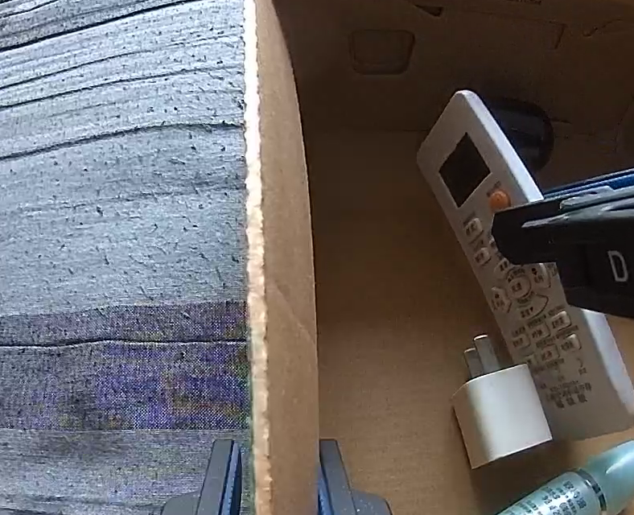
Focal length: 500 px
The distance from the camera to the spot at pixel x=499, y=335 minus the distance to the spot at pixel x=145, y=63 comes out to -9.0 centimeters.
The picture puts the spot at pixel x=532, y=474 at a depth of 16.8 centimeters.
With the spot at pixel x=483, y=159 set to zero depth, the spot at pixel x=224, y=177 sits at 6.4 centimeters.
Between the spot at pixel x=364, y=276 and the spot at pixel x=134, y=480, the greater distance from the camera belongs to the spot at pixel x=364, y=276.
